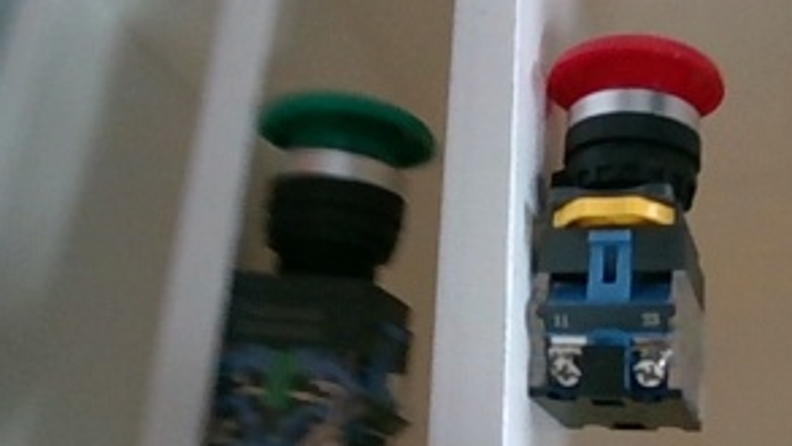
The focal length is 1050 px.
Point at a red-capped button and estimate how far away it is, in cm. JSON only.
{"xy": [636, 60], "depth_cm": 19.2}
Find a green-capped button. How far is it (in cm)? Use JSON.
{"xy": [312, 120], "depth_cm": 21.1}
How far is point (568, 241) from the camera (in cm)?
17.3
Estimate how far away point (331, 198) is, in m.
0.21
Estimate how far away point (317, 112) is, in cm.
20.9
